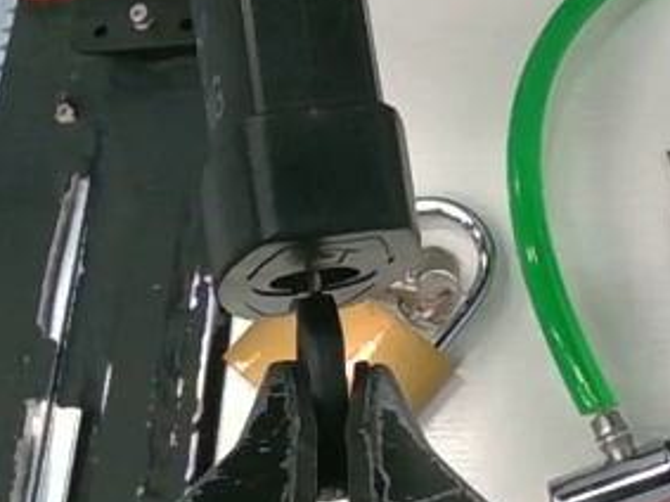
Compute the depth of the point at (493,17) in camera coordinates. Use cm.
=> That's 41.7 cm.
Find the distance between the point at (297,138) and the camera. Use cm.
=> It's 12.5 cm away.
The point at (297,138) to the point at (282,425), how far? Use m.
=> 0.035 m
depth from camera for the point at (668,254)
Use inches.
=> About 14.1 in from the camera.
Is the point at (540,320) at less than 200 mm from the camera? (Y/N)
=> N.
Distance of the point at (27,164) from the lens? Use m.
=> The depth is 0.436 m.
